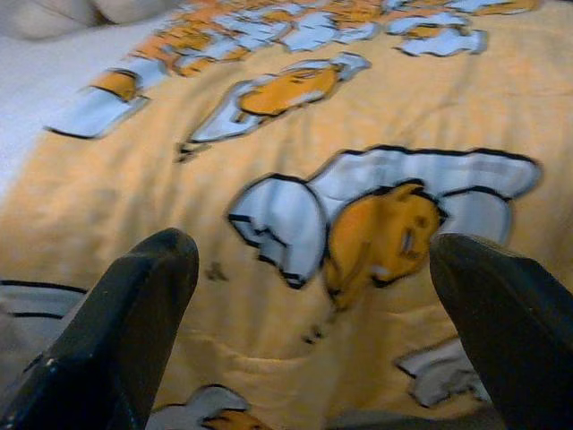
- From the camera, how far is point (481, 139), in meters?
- 0.360 meters.
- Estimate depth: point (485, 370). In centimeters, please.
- 8.2 centimeters.
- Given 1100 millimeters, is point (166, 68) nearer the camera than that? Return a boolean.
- True
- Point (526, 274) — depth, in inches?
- 2.8 inches.
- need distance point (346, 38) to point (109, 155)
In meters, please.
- 0.410 meters.
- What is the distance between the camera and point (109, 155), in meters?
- 0.399 meters.
